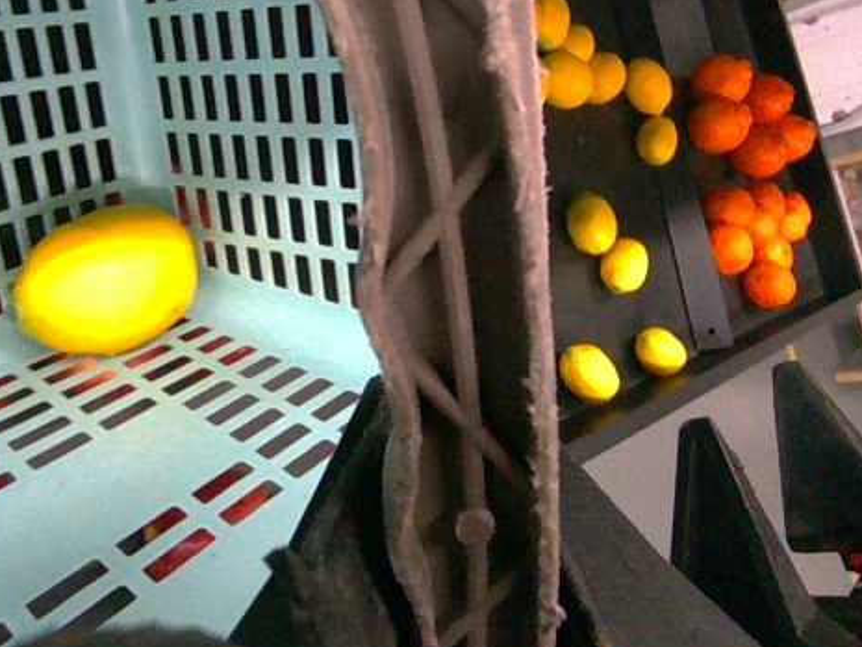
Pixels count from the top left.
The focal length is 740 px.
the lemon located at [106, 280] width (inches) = 3.1
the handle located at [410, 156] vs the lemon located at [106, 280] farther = lemon
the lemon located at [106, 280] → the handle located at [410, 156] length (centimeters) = 25.8
